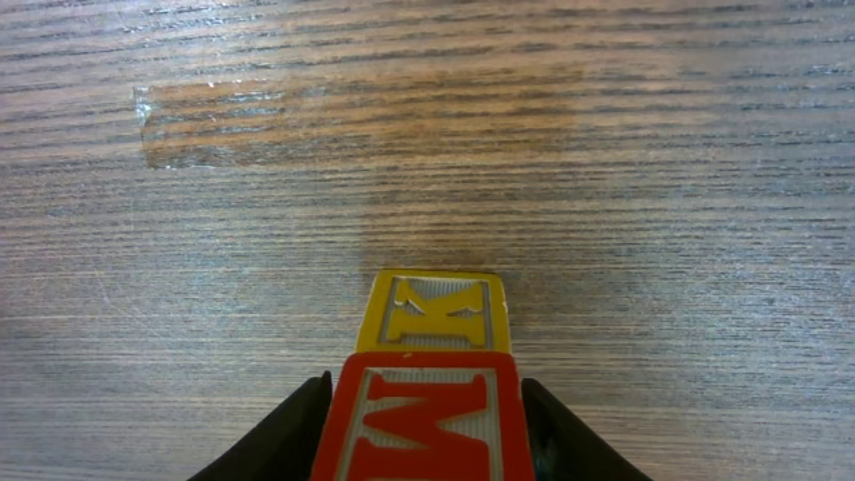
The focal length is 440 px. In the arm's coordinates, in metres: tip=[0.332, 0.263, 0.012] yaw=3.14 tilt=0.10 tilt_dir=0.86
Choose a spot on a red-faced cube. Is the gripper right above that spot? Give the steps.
Red-faced cube: at (425, 421)
Spot straight below the gripper: (429, 330)
Gap right in the picture ≈ 0.002 m
Gap up in the picture ≈ 0.021 m (measured in the arm's xy plane; from this camera angle, the point appears below the landing spot)
Picture right, in the arm's axes = (cos(yaw), sin(yaw)) = (cos(3.14), sin(3.14)) = (-1.000, 0.002)
Picture up, in the arm's axes = (-sin(yaw), cos(yaw)) = (-0.002, -1.000)
Move = gap right * picture right + gap up * picture up = 0.002 * (-1.000, 0.002) + 0.021 * (-0.002, -1.000) = (-0.002, -0.021) m
Goal = tip + move = (0.332, 0.263) + (-0.002, -0.021) = (0.330, 0.242) m
Length of the move = sqrt((-0.002)^2 + (-0.021)^2) = 0.021 m
Lined up (within 0.02 m)? 0.021 >= 0.02, so no
